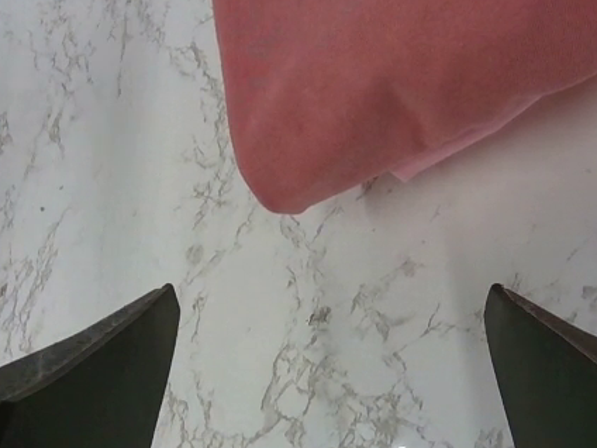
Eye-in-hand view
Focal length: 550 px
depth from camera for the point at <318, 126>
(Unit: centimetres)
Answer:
approximately 19.7 cm
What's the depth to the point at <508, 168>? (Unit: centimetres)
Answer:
approximately 24.0 cm
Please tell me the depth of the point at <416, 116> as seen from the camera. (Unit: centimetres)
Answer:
approximately 18.9 cm
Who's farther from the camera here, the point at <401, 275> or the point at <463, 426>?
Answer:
the point at <401, 275>
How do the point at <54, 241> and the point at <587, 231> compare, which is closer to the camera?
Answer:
the point at <587, 231>
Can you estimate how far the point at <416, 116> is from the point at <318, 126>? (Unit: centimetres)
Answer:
approximately 3.4 cm
